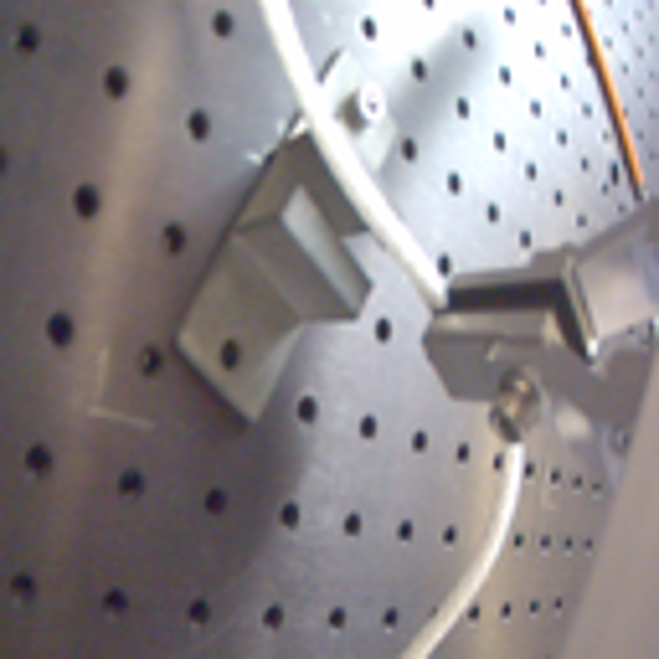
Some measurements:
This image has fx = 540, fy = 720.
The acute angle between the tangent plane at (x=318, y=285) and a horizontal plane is 87 degrees.
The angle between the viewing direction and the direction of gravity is 35 degrees.
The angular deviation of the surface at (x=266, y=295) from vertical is 87 degrees.
